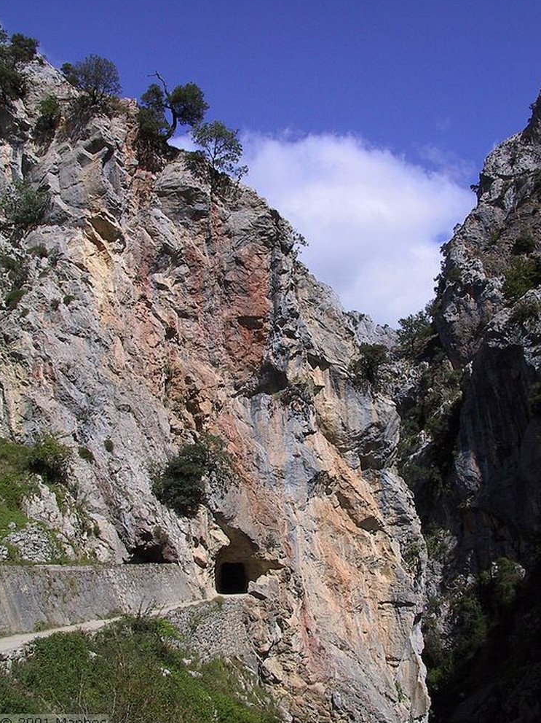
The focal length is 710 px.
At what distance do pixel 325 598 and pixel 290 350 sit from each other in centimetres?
1057

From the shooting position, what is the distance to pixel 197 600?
22.2 meters

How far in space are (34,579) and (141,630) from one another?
2766mm

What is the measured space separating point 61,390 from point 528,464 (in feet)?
130

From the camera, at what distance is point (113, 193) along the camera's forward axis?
29.1 m

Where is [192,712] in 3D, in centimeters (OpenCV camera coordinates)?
(-158, 710, 1441)

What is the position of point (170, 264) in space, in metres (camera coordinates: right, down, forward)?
(-4.24, -4.07, 30.06)

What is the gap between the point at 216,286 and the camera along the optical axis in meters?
31.2

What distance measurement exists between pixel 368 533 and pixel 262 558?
7.64m

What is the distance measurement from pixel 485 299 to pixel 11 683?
63.4m

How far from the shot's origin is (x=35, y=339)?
2313 centimetres

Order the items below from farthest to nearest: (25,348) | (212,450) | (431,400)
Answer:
(431,400) > (212,450) > (25,348)

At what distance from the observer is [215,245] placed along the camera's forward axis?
31935mm

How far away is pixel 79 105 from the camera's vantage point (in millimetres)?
31053

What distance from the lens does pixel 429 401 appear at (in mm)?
71822

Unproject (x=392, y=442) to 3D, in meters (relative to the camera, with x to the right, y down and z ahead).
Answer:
(6.14, 4.08, 35.70)

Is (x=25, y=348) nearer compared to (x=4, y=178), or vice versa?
(x=25, y=348)

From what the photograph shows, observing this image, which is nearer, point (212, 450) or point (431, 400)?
point (212, 450)

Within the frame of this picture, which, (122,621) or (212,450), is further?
(212,450)

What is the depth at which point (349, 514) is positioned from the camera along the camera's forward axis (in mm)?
32888

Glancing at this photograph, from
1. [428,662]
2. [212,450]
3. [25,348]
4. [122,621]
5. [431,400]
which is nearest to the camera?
[122,621]

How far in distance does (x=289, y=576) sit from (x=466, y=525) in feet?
119

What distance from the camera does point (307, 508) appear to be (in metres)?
30.2
